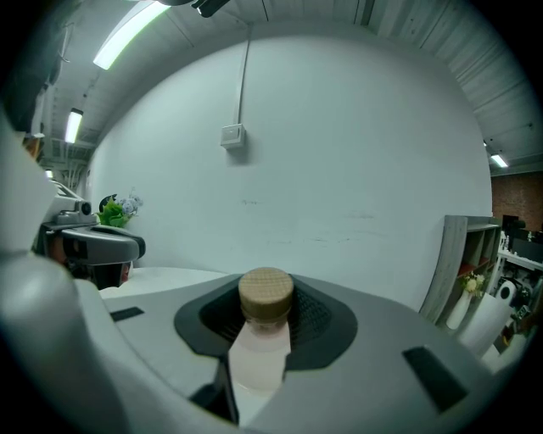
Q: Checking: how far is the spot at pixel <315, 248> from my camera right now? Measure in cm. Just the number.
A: 45.3
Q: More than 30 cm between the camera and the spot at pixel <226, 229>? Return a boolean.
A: true
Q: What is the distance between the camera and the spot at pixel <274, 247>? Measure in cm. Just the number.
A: 48.1
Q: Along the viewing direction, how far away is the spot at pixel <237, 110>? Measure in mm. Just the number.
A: 466
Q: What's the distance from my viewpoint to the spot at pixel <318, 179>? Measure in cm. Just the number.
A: 43.7
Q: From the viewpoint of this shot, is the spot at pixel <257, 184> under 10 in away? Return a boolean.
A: false
